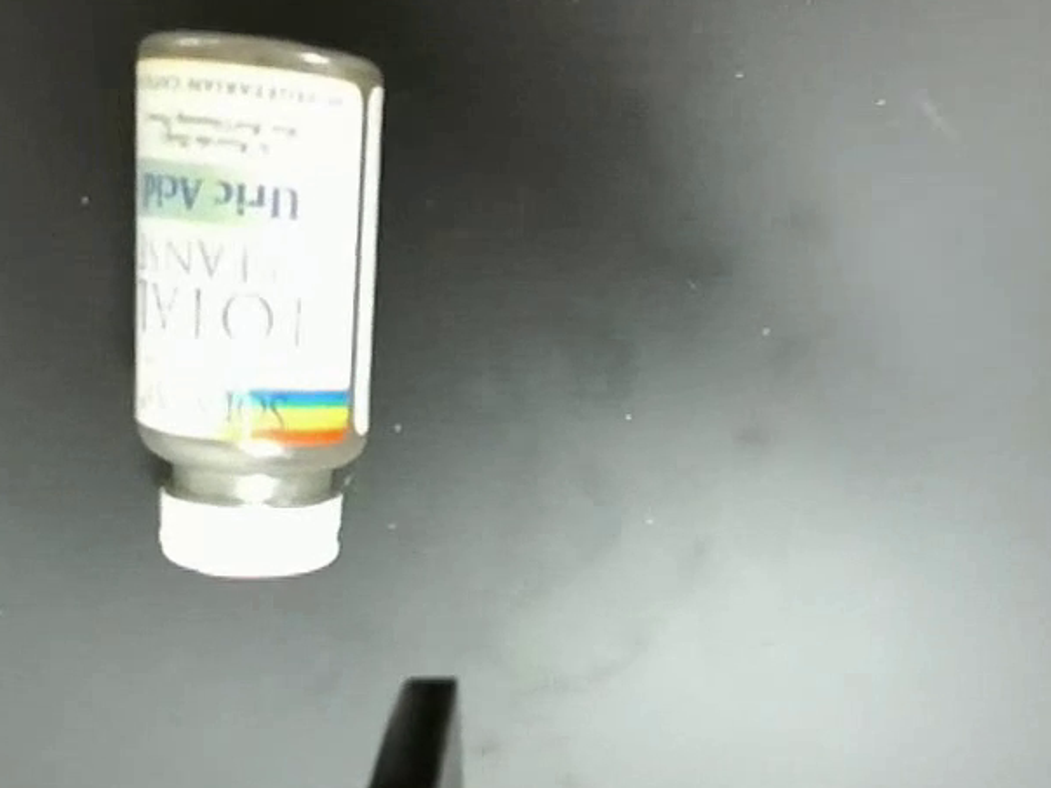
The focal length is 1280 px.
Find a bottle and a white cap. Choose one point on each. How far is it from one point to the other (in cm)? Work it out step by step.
Bottle: at (253, 103), depth ≈ 24.5 cm
White cap: at (244, 543), depth ≈ 27.3 cm
Gap across the image ≈ 8.4 cm
Depth gap = 27.3 − 24.5 = 2.8 cm
Distance = √(gap across the image² + depth gap²) = √(8.4² + 2.8²) = 8.9 cm
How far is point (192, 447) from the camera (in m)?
0.263
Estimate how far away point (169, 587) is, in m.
0.320
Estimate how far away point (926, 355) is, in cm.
32.2
